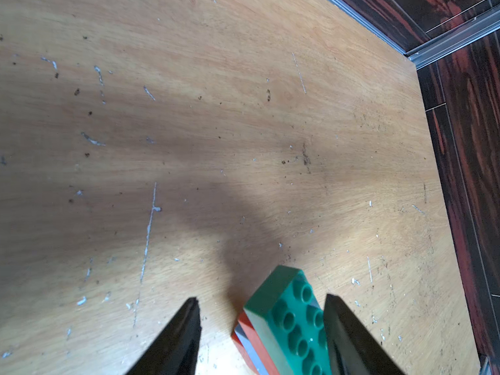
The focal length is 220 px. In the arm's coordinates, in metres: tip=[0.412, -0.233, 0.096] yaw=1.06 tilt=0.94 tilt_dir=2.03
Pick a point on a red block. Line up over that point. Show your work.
Red block: at (267, 364)
Where the gripper would land: (188, 282)
Gap right in the image ≈ 0.036 m
Gap up in the image ≈ -0.043 m
Image right, in the arm's axes = (cos(yaw), sin(yaw)) = (cos(1.06), sin(1.06)) = (0.489, 0.872)
Image up, in the arm's axes = (-sin(yaw), cos(yaw)) = (-0.872, 0.489)
Move = gap right · image right + gap up · image up = 0.036 · (0.489, 0.872) + (-0.043) · (-0.872, 0.489) = (0.055, 0.010) m
Goal = tip + move = (0.412, -0.233) + (0.055, 0.010) = (0.467, -0.223) m
Length of the move = √(0.055² + 0.010²) = 0.056 m
Already lined up (within 0.02 m)? 0.056 ≥ 0.02, so no
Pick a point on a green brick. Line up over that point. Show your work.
Green brick: at (283, 311)
Where the gripper would land: (188, 282)
Gap right in the image ≈ 0.025 m
Gap up in the image ≈ -0.008 m
Image right, in the arm's axes = (cos(yaw), sin(yaw)) = (cos(1.06), sin(1.06)) = (0.489, 0.872)
Image up, in the arm's axes = (-sin(yaw), cos(yaw)) = (-0.872, 0.489)
Move = gap right · image right + gap up · image up = 0.025 · (0.489, 0.872) + (-0.008) · (-0.872, 0.489) = (0.019, 0.018) m
Goal = tip + move = (0.412, -0.233) + (0.019, 0.018) = (0.431, -0.215) m
Length of the move = √(0.019² + 0.018²) = 0.026 m
Already lined up (within 0.02 m)? 0.026 ≥ 0.02, so no
